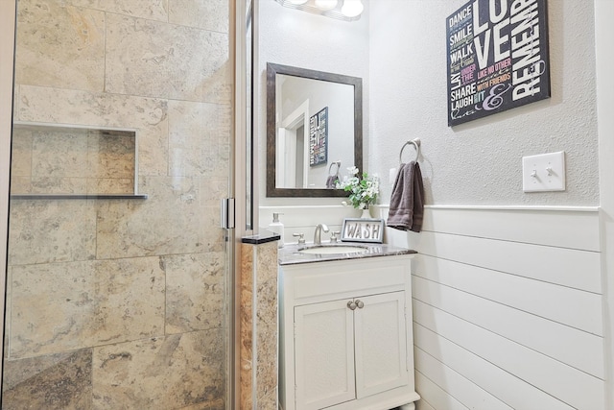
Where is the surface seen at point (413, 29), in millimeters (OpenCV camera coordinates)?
(569, -933, 1552)

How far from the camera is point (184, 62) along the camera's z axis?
125 centimetres

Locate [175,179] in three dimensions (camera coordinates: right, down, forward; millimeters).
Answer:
(-553, -109, 1225)

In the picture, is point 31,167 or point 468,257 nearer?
point 31,167

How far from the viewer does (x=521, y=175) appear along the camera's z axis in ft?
3.42

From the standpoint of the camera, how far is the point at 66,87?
1092 millimetres

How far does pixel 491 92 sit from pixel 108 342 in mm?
1785

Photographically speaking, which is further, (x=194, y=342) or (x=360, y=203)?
(x=360, y=203)

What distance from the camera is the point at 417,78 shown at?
152 centimetres

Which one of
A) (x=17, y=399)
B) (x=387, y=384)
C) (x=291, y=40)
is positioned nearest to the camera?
(x=17, y=399)

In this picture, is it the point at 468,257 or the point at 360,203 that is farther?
the point at 360,203

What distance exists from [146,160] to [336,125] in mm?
1110

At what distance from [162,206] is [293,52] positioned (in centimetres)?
121

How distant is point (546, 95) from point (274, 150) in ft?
4.07

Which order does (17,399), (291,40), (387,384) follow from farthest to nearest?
(291,40) → (387,384) → (17,399)

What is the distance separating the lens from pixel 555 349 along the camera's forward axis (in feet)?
3.05

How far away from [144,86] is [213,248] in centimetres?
72

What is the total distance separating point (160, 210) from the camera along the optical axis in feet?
3.99

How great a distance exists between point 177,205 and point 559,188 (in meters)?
1.38

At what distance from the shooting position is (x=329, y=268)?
1.29 metres

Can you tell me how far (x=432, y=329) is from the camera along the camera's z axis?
4.60 feet

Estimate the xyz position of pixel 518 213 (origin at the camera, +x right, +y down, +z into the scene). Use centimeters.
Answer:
(75, 3, 104)

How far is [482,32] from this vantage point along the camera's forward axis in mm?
1163
